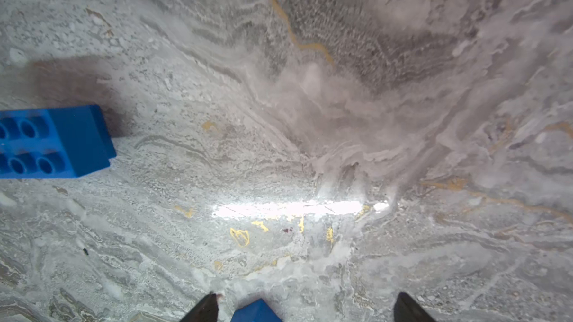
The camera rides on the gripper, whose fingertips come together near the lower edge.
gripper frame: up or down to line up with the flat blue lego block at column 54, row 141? up
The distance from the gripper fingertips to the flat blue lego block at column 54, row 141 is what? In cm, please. roughly 13.7 cm
